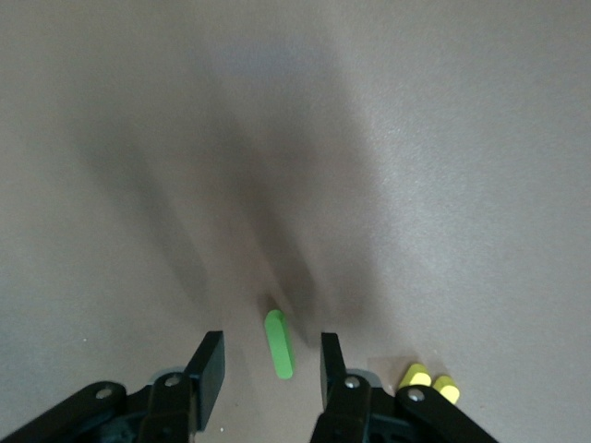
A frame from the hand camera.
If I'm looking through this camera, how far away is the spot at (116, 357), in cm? approx. 18.2 cm
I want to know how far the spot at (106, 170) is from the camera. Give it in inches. approx. 6.5 in
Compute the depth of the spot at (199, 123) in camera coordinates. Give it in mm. approx. 157 mm
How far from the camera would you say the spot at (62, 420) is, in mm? approx. 97 mm
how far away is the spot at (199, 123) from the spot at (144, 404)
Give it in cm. approx. 11.1 cm
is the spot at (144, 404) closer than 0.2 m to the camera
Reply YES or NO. YES
